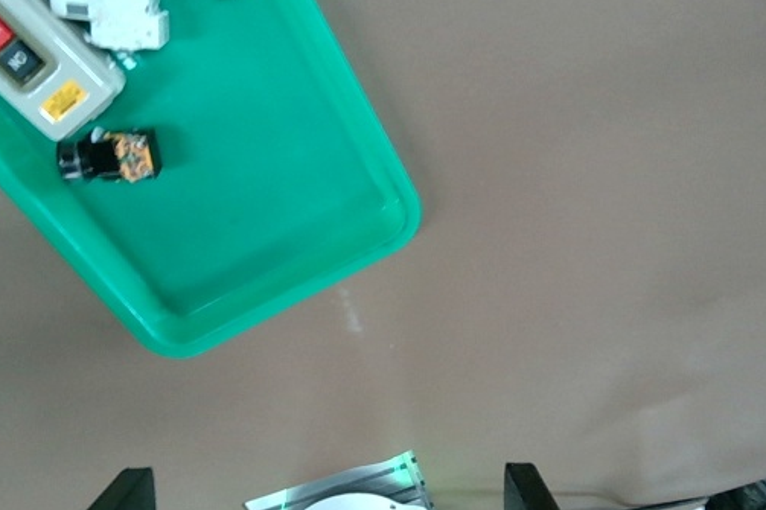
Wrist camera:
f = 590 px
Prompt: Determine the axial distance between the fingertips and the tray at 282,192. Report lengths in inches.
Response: About 12.9 in along the axis.

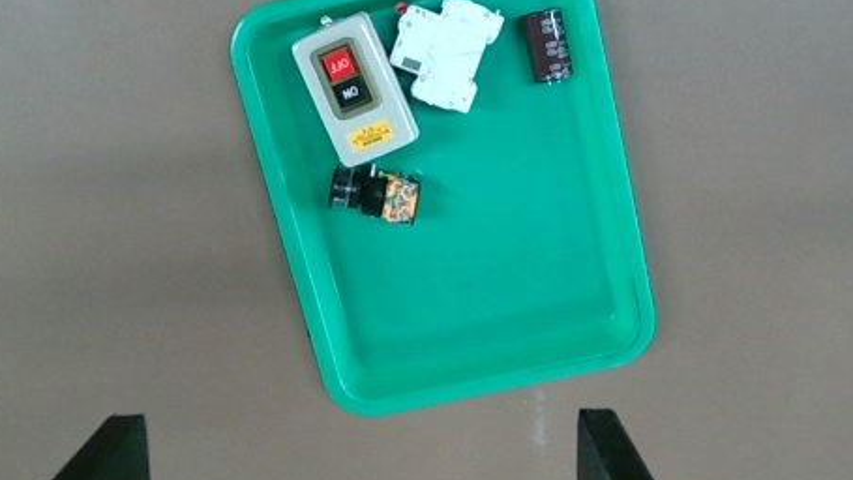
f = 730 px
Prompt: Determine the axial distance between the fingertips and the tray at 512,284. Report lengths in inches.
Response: About 16.2 in along the axis.

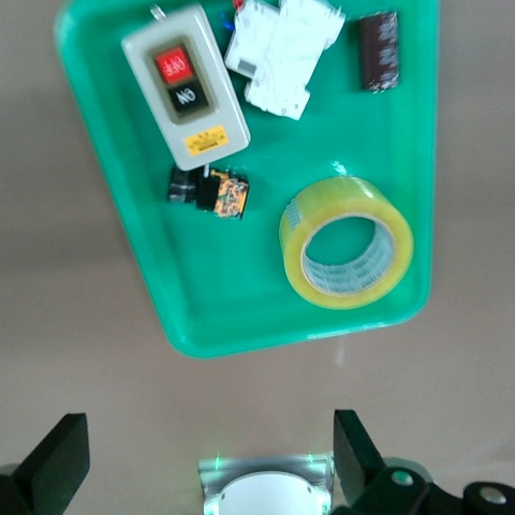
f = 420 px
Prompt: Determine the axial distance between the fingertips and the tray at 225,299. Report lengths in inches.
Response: About 10.6 in along the axis.

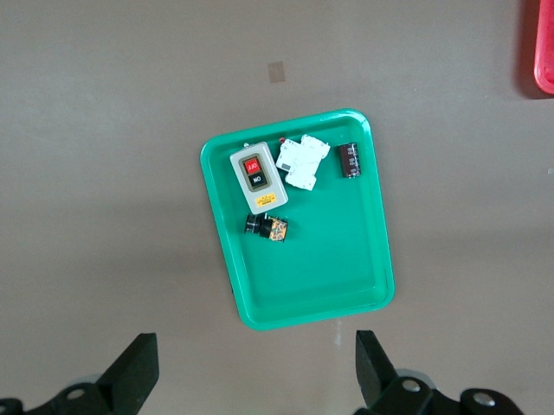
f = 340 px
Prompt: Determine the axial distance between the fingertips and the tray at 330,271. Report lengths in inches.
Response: About 16.0 in along the axis.

